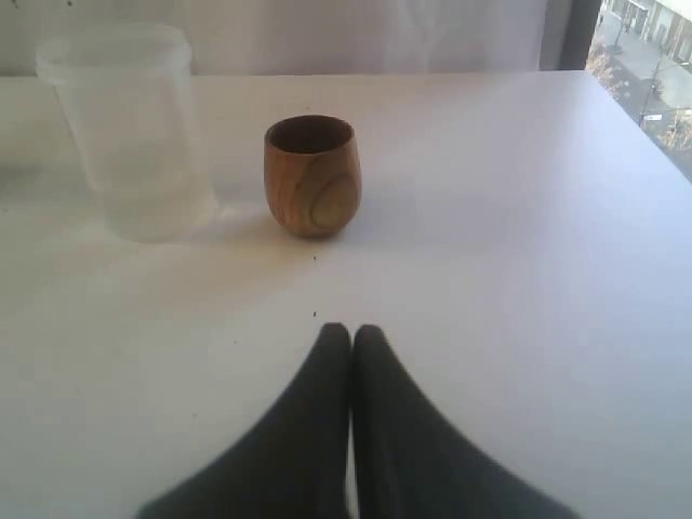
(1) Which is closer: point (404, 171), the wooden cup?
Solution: wooden cup
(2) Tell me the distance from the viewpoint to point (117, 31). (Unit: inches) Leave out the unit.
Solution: 15.8
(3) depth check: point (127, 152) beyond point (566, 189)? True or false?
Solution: false
